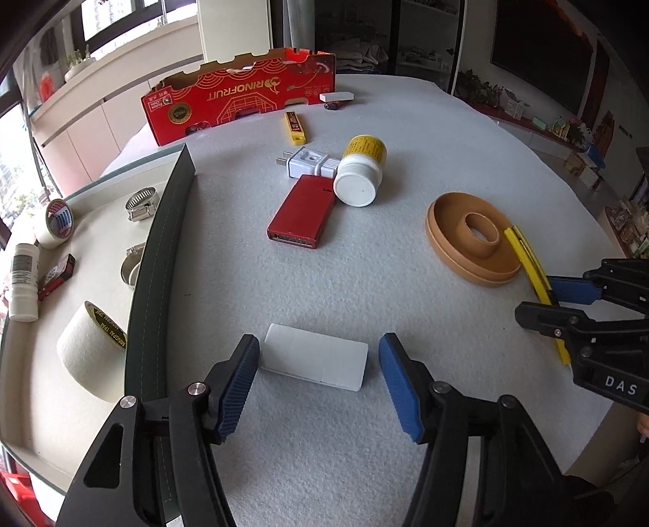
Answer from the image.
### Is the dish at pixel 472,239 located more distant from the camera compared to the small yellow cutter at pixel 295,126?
No.

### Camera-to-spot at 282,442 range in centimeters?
9.6 cm.

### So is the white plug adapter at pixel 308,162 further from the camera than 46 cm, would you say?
No.

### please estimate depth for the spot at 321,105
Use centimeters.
32.3 cm.

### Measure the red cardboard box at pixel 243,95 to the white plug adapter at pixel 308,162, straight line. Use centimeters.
21.0 cm.

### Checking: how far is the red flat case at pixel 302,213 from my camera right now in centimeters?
16.4 cm.

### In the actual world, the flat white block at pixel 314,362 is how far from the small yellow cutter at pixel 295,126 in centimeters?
25.8 cm.

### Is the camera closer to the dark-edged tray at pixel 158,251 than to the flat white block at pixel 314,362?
No.

